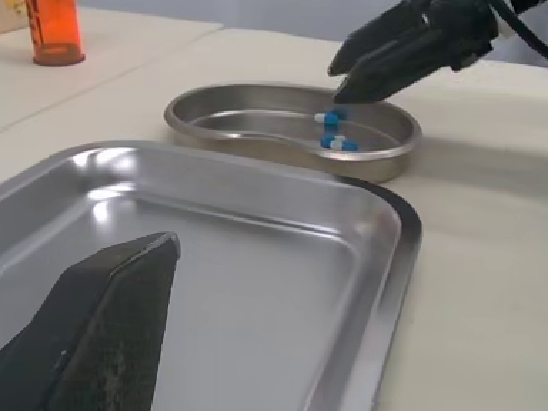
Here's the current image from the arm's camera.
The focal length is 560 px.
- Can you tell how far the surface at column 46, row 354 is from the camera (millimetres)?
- About 64 mm.
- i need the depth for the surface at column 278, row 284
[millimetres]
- About 265 mm.
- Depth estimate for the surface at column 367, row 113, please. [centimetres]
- About 41.5 cm.
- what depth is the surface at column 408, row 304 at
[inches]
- About 10.0 in.
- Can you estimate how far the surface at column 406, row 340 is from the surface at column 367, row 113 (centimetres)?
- About 22.2 cm.
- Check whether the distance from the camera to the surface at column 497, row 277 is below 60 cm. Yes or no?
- Yes.
